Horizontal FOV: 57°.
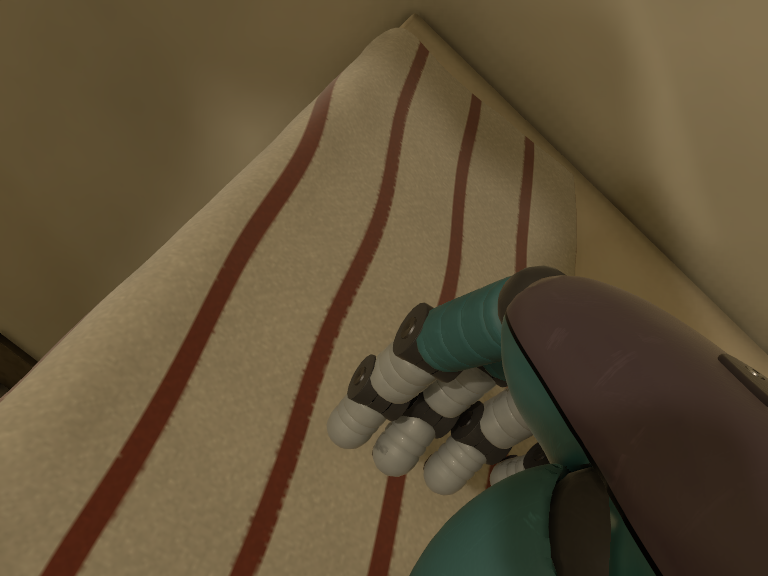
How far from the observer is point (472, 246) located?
403mm

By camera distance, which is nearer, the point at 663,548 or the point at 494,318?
the point at 663,548

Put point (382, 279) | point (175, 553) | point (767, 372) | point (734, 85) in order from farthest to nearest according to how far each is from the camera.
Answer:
point (767, 372) > point (734, 85) > point (382, 279) > point (175, 553)

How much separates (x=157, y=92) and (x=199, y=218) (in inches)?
14.93

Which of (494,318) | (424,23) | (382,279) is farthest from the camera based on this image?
(424,23)

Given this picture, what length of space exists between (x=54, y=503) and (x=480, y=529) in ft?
0.527

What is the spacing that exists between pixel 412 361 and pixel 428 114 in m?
0.293

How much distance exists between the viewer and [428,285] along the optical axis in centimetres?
36.3

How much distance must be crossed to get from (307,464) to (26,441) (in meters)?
0.099

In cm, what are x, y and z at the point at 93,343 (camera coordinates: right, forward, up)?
(-9.8, 24.0, -1.9)

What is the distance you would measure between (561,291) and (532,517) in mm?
46

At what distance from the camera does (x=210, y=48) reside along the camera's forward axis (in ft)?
1.908

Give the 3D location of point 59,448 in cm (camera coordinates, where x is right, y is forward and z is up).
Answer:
(-9.9, 21.7, -4.9)

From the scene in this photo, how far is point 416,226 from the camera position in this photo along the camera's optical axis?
0.381 meters

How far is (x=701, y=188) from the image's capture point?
1.665 ft

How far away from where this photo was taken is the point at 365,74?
16.48 inches

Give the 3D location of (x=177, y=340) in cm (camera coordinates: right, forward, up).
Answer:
(-7.5, 26.0, -1.9)

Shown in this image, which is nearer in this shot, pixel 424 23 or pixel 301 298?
pixel 301 298

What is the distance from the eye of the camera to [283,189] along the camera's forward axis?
0.330m

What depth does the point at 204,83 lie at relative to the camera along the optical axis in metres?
0.605

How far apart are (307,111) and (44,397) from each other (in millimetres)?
214

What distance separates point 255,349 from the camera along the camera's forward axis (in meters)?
0.281

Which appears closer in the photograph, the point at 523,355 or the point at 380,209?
the point at 523,355
